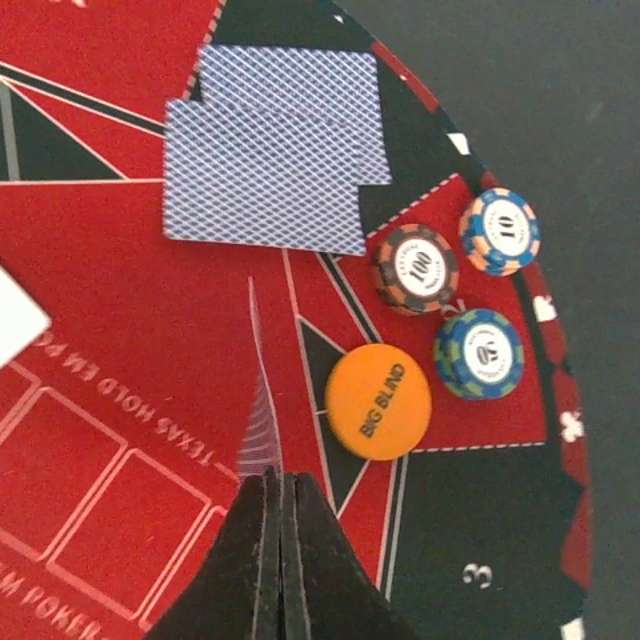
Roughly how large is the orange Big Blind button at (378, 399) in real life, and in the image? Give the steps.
Real size ≈ 4.7 cm
Opposite edges: (378, 344), (378, 459)
Size in pixels = 459 - 344 = 115 px
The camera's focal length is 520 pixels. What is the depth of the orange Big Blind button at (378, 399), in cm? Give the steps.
Distance = focal length × real size / size in pixels = 520 × 4.7 / 115 = 21.3 cm
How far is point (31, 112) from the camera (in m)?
0.194
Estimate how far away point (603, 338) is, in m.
0.277
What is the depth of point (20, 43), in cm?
19.8
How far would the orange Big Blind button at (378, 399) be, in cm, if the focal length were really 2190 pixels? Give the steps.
Distance = focal length × real size / size in pixels = 2190 × 4.7 / 115 = 89.5 cm
